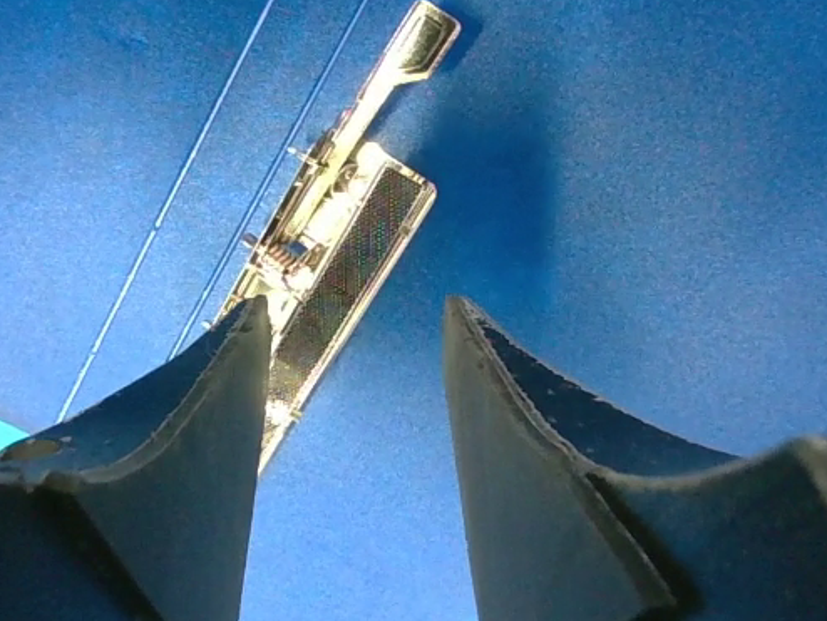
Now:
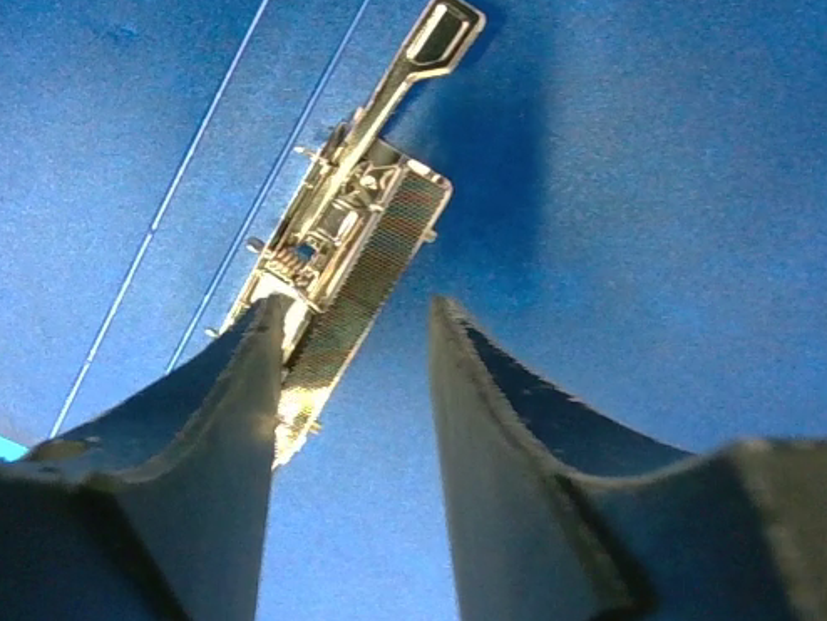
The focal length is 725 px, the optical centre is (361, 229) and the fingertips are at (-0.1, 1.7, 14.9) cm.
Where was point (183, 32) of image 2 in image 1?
[188, 42]
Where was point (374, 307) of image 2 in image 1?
[359, 302]
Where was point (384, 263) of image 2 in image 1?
[370, 260]
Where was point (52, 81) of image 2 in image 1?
[67, 85]
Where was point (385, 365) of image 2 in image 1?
[369, 359]
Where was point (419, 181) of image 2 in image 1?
[404, 182]
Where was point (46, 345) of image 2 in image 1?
[53, 336]
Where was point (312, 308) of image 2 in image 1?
[300, 303]
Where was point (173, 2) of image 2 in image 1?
[179, 14]
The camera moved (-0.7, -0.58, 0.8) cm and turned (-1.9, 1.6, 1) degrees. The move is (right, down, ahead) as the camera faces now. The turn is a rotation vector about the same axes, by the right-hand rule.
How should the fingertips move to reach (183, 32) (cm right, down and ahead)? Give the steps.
Match in image 1: (188, 42)
Lens distortion: small
Corrected for the turn = (188, 42) rotated by (1.9, -1.6, -1) degrees = (161, 18)
Disparity in x = 161 - 183 = -22 px
Pixels from centre = 161 - 361 = -200 px
Depth = (focal length * move right - pixels from centre * move ahead) / disparity = (725 * (-0.7) - (-200) * 0.8) / (-22) = (-507.5 - (-160)) / (-22) = -347.5 / (-22) = 15.8 cm
Right of the camera = (x - centre x) * depth / focal length = (183 - 361) * 15.8 / 725 = -3.9 cm
Down from the camera = (y - centre y) * depth / focal length = (32 - 229) * 15.8 / 725 = -4.3 cm
From the fingertips = (right, down, depth) - fingertips = (-3.9, -4.3, 15.8) - (-0.1, 1.7, 14.9) = (-3.8, -6.0, 0.9) cm
Between the fingers? no
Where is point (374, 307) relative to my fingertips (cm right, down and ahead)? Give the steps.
Match in image 1: (359, 302)
Lens distortion: small
Corrected for the turn = (359, 302) rotated by (1.9, -1.6, -1) degrees = (340, 278)
Disparity in x = 340 - 374 = -34 px
Pixels from centre = 340 - 361 = -21 px
Depth = (focal length * move right - pixels from centre * move ahead) / disparity = (725 * (-0.7) - (-21) * 0.8) / (-34) = (-507.5 - (-16.8)) / (-34) = -490.7 / (-34) = 14.4 cm
Right of the camera = (x - centre x) * depth / focal length = (374 - 361) * 14.4 / 725 = 0.3 cm
Down from the camera = (y - centre y) * depth / focal length = (307 - 229) * 14.4 / 725 = 1.5 cm
From the fingertips = (right, down, depth) - fingertips = (0.3, 1.5, 14.4) - (-0.1, 1.7, 14.9) = (0.4, -0.2, -0.5) cm
Between the fingers? yes
